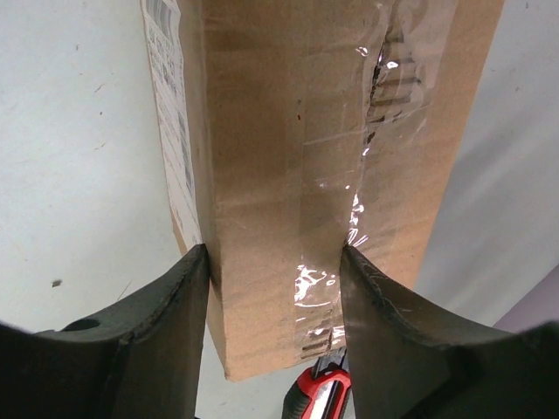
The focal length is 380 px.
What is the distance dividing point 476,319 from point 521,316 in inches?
7.74

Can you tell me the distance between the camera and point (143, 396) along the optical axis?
0.242 feet

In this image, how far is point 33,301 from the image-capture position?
224 millimetres

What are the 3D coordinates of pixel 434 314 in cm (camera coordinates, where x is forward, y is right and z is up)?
(8.0, 3.3, -2.3)

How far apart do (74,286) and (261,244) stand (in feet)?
0.532

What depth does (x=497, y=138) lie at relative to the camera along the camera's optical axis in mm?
400

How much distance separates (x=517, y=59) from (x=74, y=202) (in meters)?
0.390

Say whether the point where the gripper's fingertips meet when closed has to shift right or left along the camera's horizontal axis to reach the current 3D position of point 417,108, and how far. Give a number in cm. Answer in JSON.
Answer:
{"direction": "right", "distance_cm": 4.8}

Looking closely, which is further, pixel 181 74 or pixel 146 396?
pixel 181 74

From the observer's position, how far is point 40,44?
0.164 m

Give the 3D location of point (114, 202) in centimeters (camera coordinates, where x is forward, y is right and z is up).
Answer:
(21.8, -9.6, 0.4)

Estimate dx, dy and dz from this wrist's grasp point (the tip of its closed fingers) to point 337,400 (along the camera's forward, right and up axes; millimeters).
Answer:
(50, 32, -84)

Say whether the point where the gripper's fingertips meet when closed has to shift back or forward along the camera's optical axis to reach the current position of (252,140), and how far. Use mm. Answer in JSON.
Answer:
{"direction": "back", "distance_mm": 39}

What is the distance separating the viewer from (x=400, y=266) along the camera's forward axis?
0.552 ft

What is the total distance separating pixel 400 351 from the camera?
0.248ft

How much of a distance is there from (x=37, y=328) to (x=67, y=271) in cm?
4.6

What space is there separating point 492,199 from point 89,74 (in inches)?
18.29

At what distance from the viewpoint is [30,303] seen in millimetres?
223

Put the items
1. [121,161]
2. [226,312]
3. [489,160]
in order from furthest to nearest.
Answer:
[489,160] > [121,161] > [226,312]

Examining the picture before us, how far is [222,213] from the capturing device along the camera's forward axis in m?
0.120

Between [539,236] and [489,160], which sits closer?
[489,160]

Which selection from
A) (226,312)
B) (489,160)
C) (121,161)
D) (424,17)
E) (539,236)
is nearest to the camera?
(424,17)

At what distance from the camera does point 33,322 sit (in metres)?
0.231

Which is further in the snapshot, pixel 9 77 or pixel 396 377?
pixel 9 77

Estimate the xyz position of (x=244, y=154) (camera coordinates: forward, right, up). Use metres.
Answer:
(0.112, -0.010, 0.016)

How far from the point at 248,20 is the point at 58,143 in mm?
140

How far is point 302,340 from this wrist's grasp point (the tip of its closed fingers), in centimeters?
4.5
